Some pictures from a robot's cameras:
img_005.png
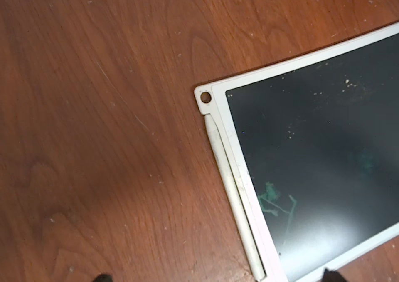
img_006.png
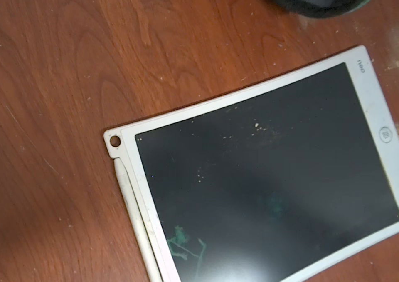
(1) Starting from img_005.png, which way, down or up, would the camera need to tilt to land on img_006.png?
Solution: Up
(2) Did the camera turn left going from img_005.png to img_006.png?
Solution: No
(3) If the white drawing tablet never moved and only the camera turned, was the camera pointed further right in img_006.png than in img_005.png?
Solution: Yes
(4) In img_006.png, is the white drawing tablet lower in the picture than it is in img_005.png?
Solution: Yes
